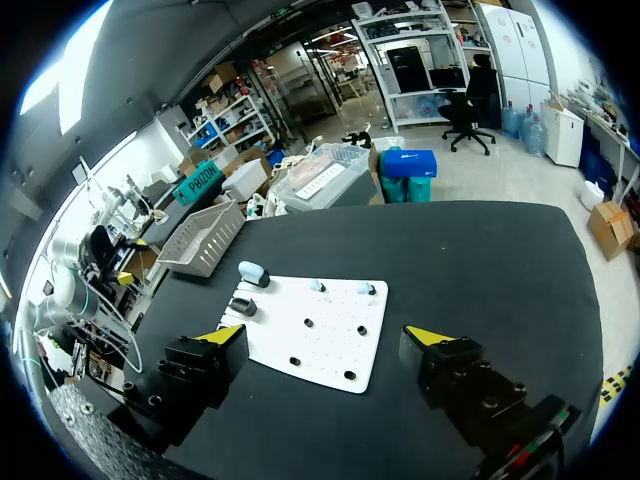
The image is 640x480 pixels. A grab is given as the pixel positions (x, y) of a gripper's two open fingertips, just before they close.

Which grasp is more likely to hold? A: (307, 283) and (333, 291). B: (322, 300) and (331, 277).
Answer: A

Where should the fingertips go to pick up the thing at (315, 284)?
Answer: [[313, 297], [324, 278]]

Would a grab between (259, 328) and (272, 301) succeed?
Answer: No

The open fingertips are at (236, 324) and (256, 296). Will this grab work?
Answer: Yes

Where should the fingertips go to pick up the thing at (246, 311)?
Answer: [[240, 325], [253, 295]]

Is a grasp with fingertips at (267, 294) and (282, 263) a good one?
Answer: No

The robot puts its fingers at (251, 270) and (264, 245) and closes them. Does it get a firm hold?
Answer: No

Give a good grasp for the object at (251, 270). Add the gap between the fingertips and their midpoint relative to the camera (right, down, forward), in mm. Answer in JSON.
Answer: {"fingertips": [[250, 291], [262, 264]], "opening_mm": 59, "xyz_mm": [-126, 48, 372]}

